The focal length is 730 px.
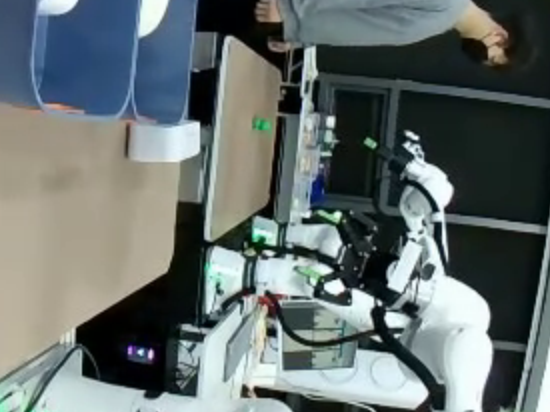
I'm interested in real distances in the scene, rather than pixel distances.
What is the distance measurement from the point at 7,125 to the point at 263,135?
228.5cm

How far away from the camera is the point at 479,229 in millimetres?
4431

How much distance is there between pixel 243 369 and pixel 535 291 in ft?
8.272

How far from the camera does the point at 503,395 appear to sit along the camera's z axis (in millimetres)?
4524

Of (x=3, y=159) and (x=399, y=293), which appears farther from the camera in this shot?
(x=399, y=293)

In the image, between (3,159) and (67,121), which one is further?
(67,121)

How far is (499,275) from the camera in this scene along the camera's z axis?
4436 mm

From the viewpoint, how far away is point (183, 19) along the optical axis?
0.803 metres

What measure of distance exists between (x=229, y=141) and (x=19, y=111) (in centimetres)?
168.4

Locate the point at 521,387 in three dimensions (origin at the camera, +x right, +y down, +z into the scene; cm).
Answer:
(162.5, 117.6, 448.7)

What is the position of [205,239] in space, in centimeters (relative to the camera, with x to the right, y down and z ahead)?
(-20.3, 9.5, 209.5)

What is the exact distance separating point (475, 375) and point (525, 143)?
3506mm

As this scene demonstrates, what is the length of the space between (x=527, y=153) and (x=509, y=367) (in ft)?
4.525

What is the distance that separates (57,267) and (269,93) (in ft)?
7.333

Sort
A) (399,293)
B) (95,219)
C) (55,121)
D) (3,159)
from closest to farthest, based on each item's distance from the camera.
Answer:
(3,159), (55,121), (95,219), (399,293)

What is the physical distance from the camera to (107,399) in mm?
1041

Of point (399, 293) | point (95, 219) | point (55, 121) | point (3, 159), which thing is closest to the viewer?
point (3, 159)

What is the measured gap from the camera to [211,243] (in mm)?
2124

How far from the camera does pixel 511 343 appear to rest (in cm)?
445.8

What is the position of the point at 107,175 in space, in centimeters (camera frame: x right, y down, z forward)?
(-19.9, -3.8, 84.7)

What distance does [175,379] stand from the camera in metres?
2.239

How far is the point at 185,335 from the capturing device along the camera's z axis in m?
2.193
